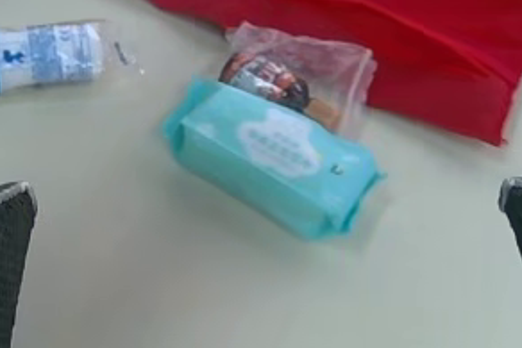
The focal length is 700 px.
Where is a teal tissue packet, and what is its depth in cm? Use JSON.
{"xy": [256, 149], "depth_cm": 30.7}
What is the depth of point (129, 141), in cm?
33.4
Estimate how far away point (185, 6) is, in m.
0.391
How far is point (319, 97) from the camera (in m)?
0.344
